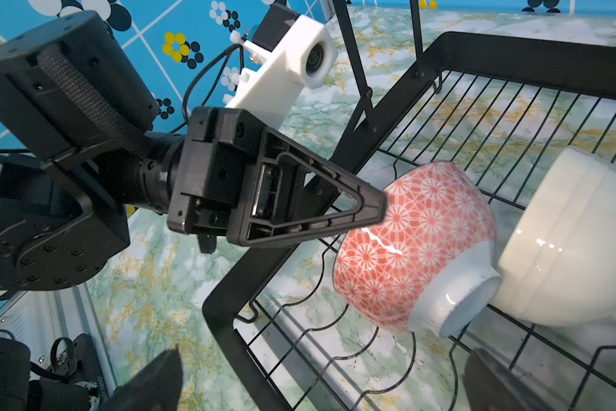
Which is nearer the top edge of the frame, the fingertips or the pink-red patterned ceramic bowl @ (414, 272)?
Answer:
The pink-red patterned ceramic bowl @ (414, 272).
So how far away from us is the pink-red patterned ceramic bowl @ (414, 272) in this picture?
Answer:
16.6 cm.
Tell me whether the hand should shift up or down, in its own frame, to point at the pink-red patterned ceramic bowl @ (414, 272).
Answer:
Down.
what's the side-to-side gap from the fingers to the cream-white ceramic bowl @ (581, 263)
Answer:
14.5 cm right.
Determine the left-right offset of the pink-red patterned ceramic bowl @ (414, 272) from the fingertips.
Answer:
5.5 cm right.
